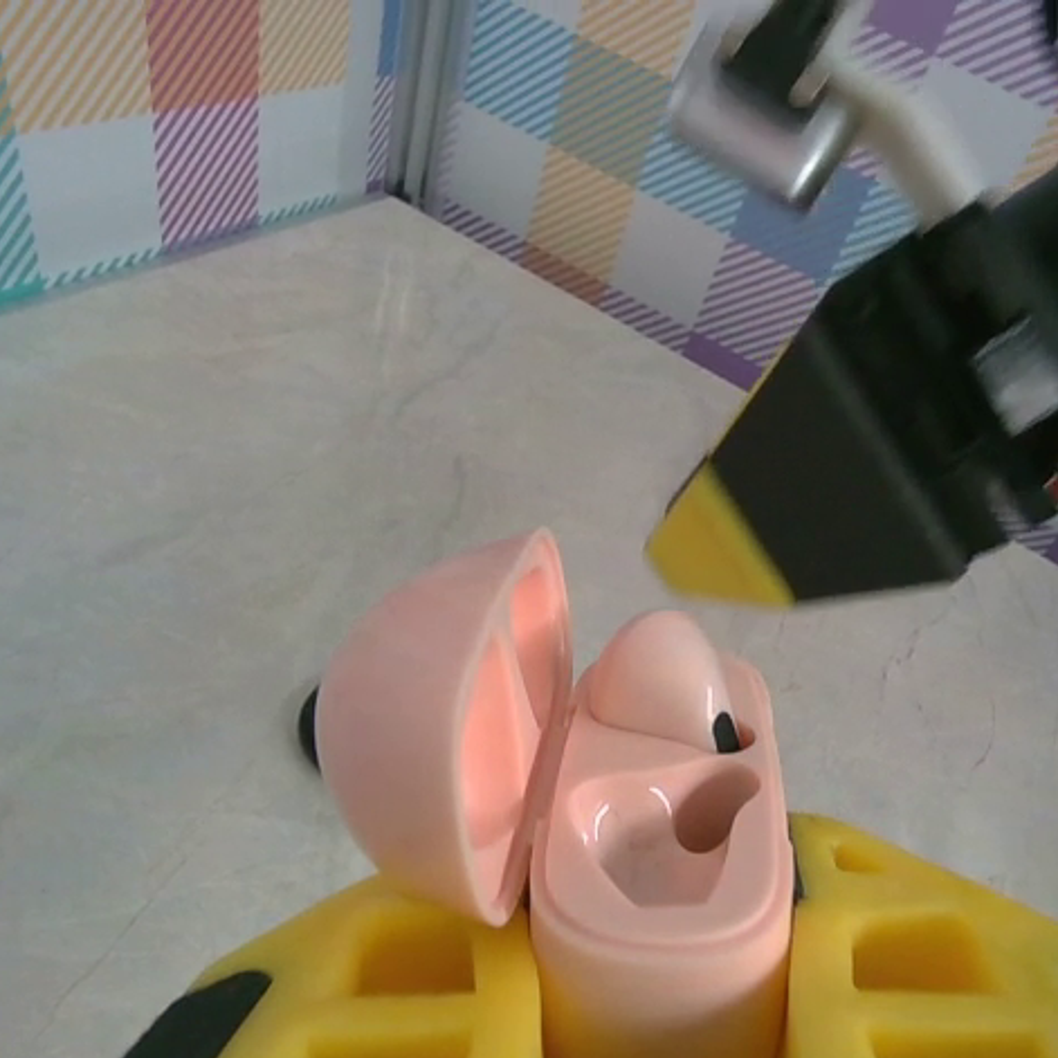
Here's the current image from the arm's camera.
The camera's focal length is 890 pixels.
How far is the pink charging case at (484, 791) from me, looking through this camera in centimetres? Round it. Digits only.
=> 6
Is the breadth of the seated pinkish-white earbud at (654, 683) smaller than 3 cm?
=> Yes.
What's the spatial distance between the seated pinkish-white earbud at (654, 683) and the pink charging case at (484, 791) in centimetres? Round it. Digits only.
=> 2
